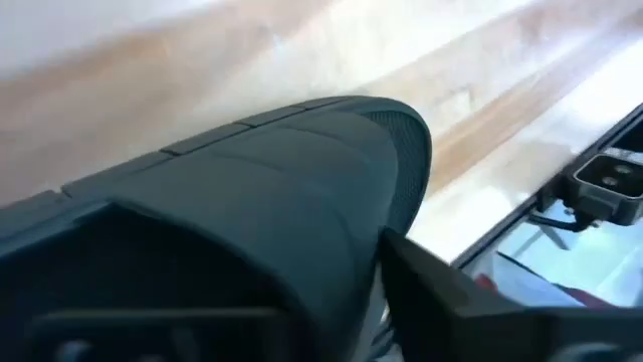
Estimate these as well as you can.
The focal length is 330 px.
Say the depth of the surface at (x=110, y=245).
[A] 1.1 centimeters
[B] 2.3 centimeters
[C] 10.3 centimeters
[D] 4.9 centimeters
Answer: C
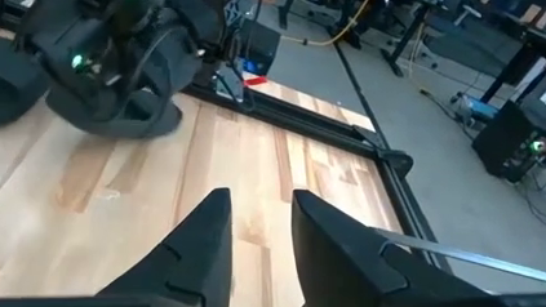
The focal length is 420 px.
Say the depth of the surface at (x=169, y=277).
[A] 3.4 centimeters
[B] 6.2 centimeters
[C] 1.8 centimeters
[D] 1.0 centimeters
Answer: B
